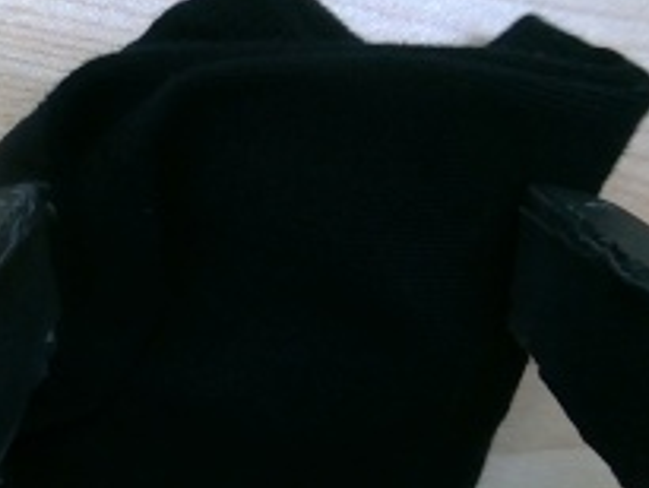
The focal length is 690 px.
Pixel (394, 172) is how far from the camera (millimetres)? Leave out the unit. 97
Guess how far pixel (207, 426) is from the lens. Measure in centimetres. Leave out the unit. 10.3
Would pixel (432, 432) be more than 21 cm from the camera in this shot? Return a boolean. False
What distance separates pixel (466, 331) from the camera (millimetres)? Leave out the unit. 103
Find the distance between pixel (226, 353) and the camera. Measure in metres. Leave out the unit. 0.101
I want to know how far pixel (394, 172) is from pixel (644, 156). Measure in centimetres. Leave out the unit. 5.2
